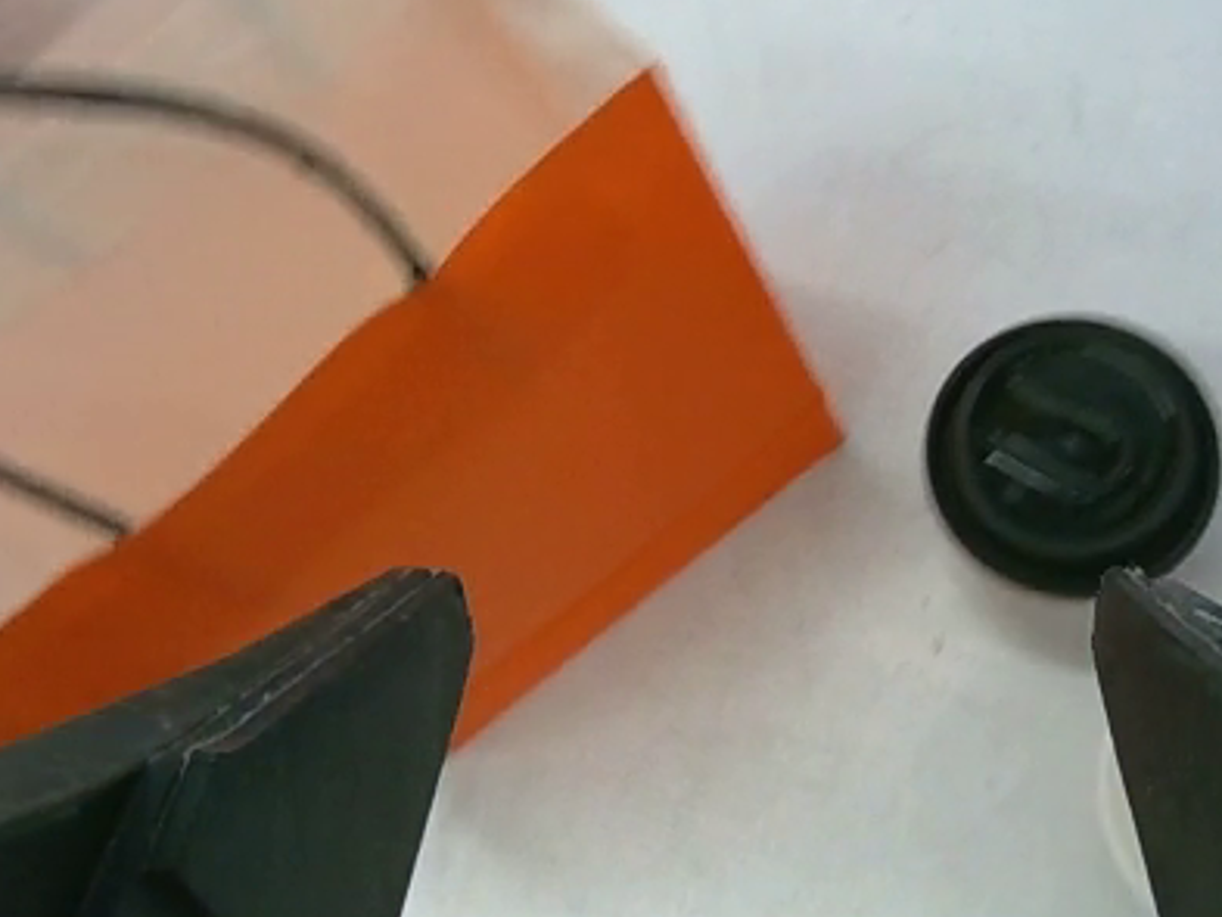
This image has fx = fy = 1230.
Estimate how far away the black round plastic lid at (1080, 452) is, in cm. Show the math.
True size: about 8.5 cm
Endpoints: (934, 495), (1211, 414)
Size in pixels = sqrt((1211 - 934)^2 + (495 - 414)^2) = 289 px
Depth = focal length * true size / size in pixels = 1230 * 8.5 / 289 = 36.2 cm
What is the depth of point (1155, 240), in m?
0.483
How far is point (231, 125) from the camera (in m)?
0.288
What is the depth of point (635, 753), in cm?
45.8
